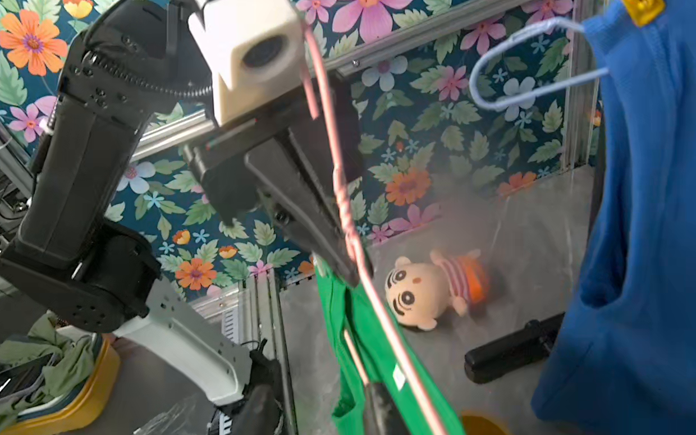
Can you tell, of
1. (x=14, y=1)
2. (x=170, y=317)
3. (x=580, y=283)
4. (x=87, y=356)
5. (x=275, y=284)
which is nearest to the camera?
(x=580, y=283)

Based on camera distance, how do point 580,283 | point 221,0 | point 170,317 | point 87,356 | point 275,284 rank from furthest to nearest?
1. point 275,284
2. point 87,356
3. point 170,317
4. point 580,283
5. point 221,0

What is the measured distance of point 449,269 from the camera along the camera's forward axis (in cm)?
67.5

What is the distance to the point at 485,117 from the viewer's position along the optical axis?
78.7 centimetres

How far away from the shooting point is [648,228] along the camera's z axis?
261 millimetres

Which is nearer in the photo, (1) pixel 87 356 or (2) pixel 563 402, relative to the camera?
(2) pixel 563 402

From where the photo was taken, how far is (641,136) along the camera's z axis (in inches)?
9.09

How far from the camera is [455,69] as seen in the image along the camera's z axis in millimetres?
710

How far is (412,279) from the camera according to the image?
65.6cm

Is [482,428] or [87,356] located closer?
[482,428]

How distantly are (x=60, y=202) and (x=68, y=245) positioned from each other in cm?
4.7

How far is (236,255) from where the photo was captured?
0.84 meters

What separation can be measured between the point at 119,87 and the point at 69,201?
124 millimetres

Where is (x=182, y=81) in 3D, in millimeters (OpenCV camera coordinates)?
(-109, -85, 234)

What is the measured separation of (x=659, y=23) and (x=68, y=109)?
1.179 feet

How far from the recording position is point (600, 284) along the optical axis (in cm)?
30.7

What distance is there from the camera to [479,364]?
593 mm

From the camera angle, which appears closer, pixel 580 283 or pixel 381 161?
pixel 580 283

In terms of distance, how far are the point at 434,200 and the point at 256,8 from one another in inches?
30.83

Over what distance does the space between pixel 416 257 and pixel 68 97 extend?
2.173ft

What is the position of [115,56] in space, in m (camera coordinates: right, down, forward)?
(-0.149, -0.096, 0.221)

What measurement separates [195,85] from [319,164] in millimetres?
110

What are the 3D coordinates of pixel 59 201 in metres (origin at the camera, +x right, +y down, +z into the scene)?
(-0.242, -0.013, 0.292)
